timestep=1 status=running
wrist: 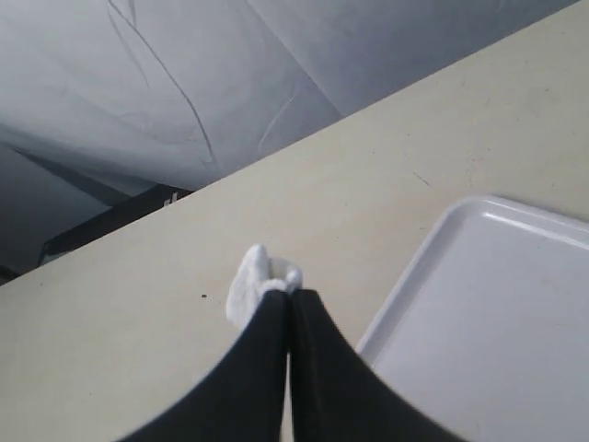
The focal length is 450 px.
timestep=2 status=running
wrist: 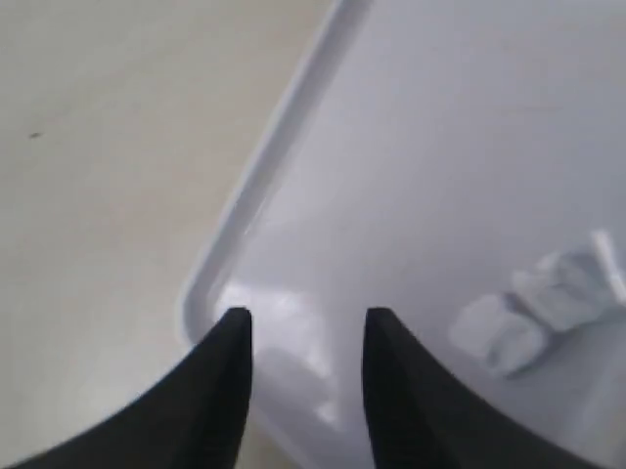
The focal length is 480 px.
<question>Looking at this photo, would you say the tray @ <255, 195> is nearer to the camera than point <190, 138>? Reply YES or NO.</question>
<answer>YES</answer>
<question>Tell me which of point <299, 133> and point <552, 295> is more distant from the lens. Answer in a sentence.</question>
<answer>Seen from the camera, of point <299, 133> and point <552, 295> the further one is point <299, 133>.</answer>
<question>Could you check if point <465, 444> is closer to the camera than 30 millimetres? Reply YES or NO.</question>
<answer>NO</answer>
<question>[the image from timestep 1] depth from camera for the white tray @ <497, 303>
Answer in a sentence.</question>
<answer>The distance between the lens and the white tray @ <497, 303> is 333 millimetres.</answer>
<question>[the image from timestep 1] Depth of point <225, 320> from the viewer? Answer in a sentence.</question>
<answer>The distance between the lens and point <225, 320> is 486 millimetres.</answer>
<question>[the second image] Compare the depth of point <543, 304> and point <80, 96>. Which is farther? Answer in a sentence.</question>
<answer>Between point <543, 304> and point <80, 96>, the one lying at greater depth is point <80, 96>.</answer>
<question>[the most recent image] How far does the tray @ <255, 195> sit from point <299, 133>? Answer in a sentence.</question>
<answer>The vector from point <299, 133> to the tray @ <255, 195> has a length of 41 millimetres.</answer>
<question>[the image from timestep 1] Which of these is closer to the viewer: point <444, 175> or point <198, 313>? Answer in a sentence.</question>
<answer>Of point <198, 313> and point <444, 175>, the one nearer the lens is point <444, 175>.</answer>
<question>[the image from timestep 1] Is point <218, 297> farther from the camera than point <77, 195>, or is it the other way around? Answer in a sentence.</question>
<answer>Of point <218, 297> and point <77, 195>, the more distant from the viewpoint is point <77, 195>.</answer>
